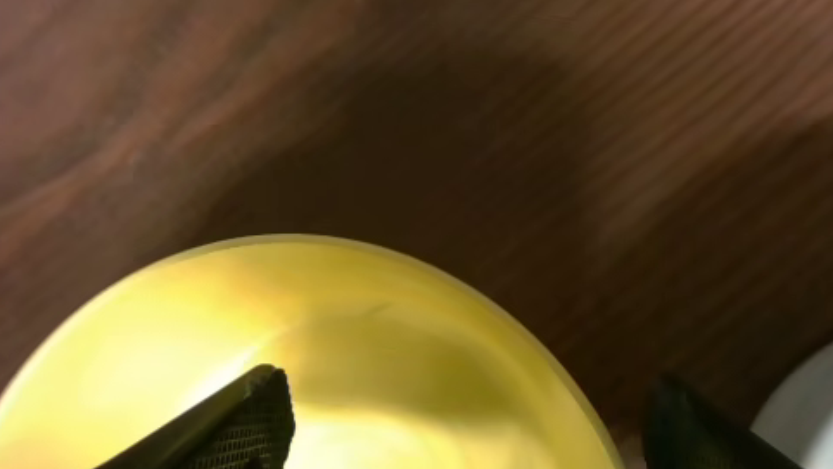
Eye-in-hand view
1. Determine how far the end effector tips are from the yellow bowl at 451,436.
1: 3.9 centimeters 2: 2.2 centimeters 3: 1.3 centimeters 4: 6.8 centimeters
1: 3.9 centimeters
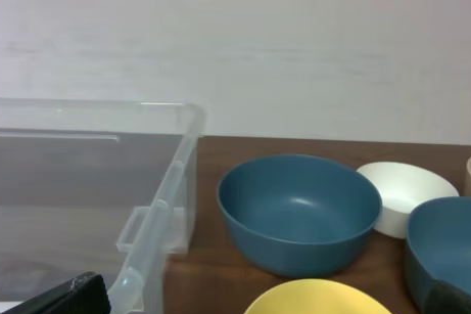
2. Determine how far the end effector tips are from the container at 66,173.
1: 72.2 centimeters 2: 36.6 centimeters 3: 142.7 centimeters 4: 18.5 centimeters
2: 36.6 centimeters
